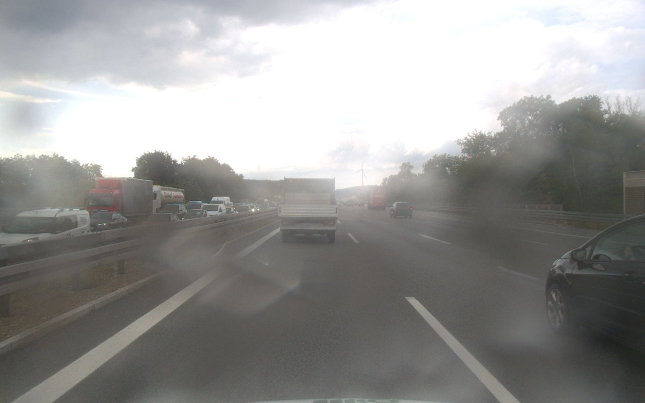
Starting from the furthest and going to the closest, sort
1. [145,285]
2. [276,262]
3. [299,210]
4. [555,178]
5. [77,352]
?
[555,178]
[299,210]
[276,262]
[145,285]
[77,352]

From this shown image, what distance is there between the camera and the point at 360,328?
256 inches

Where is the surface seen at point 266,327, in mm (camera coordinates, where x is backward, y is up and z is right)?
(-6547, -1483, -738)

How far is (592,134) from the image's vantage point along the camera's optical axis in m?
72.3

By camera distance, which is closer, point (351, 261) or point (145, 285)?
point (145, 285)

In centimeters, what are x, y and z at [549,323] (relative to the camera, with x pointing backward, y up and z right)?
(-685, -151, 280)

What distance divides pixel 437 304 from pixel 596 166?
236ft

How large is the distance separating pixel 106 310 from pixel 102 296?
0.65 meters

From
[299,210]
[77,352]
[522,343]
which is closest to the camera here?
[77,352]

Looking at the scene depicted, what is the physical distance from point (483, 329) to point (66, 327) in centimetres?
499

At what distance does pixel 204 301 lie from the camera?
27.1 feet

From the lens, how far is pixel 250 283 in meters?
9.96

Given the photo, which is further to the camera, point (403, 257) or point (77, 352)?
point (403, 257)

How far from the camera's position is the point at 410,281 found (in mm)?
10390

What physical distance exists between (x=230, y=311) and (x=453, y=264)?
714 cm

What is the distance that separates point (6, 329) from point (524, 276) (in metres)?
9.19

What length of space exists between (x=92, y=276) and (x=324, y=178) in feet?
36.8

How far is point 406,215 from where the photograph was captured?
52041 millimetres

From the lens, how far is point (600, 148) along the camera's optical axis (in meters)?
70.8

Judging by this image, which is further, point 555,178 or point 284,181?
point 555,178

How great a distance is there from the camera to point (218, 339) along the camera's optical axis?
19.3 feet

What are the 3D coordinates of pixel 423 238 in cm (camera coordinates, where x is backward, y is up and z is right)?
(-2279, -160, 403)

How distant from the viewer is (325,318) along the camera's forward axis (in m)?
7.07
